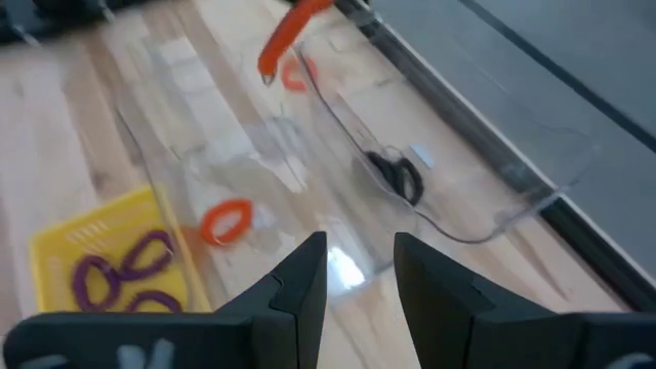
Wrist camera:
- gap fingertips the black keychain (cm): 26
